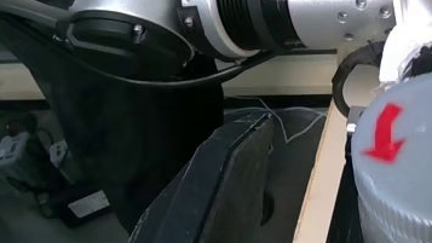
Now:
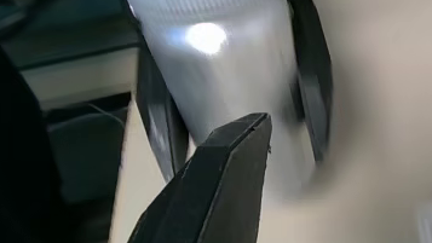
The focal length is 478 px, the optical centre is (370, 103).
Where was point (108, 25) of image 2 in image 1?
hidden
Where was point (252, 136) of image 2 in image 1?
on the gripper
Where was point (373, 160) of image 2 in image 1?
out of view
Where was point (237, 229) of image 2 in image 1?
on the gripper
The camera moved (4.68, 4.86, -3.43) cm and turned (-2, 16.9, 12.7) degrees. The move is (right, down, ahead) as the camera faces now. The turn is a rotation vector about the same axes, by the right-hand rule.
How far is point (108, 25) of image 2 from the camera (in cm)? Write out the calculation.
In image 1: hidden, so can't triangulate
Estimated depth ≈ 134.8 cm
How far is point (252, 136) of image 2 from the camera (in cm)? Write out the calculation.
In image 1: it moves with the camera, so can't triangulate
Estimated depth ≈ 11.1 cm
